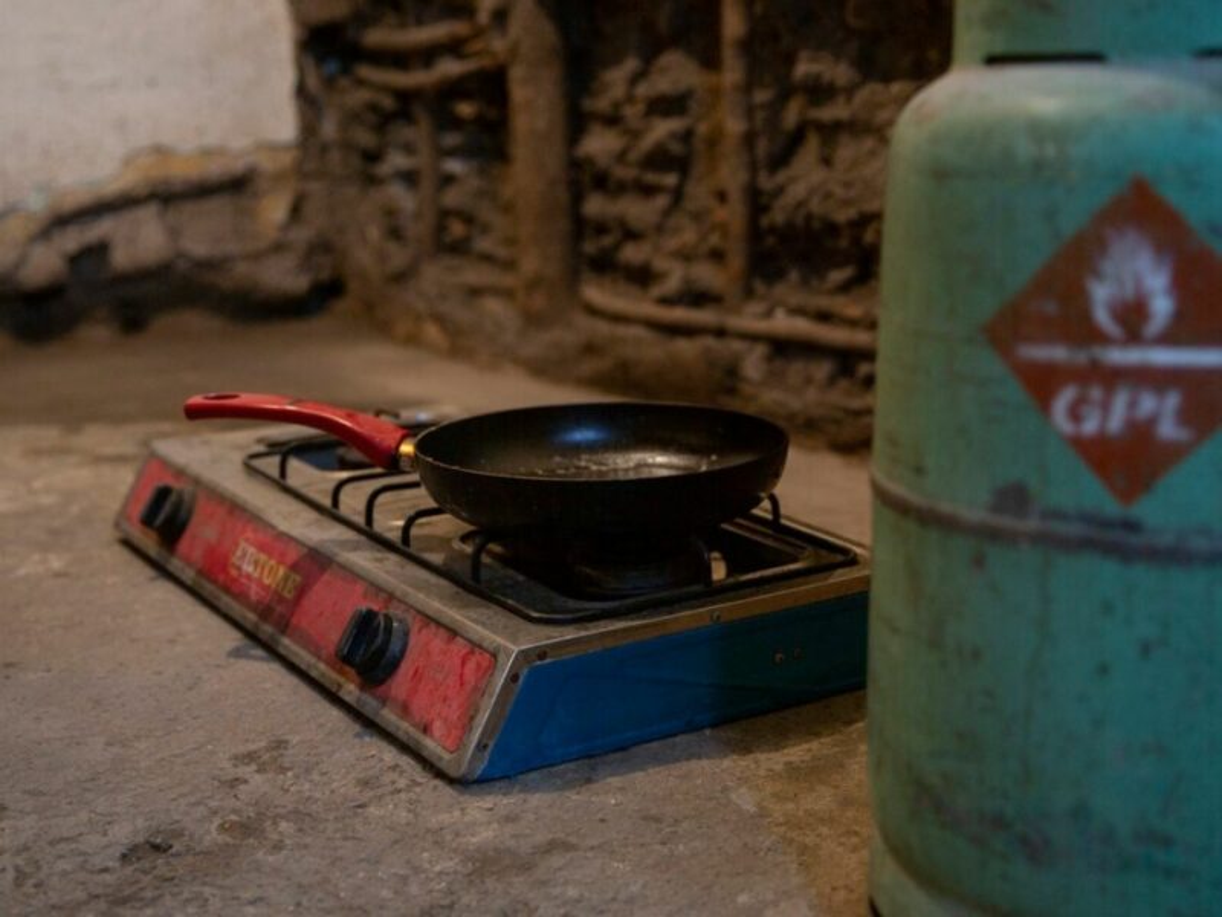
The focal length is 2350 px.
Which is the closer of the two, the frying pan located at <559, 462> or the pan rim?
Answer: pan rim
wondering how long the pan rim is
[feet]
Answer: 0.8
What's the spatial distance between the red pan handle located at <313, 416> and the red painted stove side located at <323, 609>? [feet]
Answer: 0.4
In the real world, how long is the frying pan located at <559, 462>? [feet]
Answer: 1.3
